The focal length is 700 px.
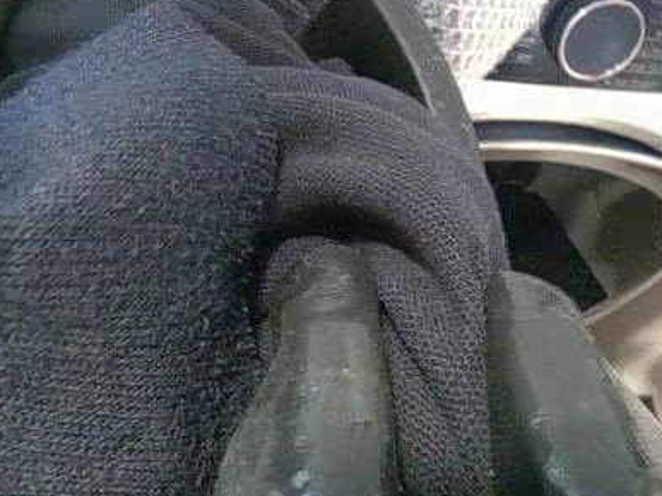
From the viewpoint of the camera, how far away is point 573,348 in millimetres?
71

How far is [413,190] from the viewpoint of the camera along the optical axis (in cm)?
9.5

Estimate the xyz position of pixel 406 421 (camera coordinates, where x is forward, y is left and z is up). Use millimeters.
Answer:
(75, -8, -19)

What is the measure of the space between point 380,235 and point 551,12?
10.40 inches

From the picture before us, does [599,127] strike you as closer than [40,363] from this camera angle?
No

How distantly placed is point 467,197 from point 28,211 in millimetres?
58

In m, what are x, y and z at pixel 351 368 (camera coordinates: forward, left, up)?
(0.069, -0.002, -0.012)

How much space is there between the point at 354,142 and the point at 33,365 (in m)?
0.052

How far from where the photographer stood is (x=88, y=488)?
0.265 ft

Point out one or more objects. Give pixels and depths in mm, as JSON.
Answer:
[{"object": "black knit garment", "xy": [147, 255], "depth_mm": 78}]

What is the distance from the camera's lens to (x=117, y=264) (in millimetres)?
76

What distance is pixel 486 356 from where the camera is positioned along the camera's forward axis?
7.9 centimetres

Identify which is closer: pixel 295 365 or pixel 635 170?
pixel 295 365

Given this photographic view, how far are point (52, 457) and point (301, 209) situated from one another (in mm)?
44

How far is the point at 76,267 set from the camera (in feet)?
0.242

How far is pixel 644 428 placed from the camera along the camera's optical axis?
0.063 metres

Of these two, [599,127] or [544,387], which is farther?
[599,127]

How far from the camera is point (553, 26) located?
32.7 centimetres
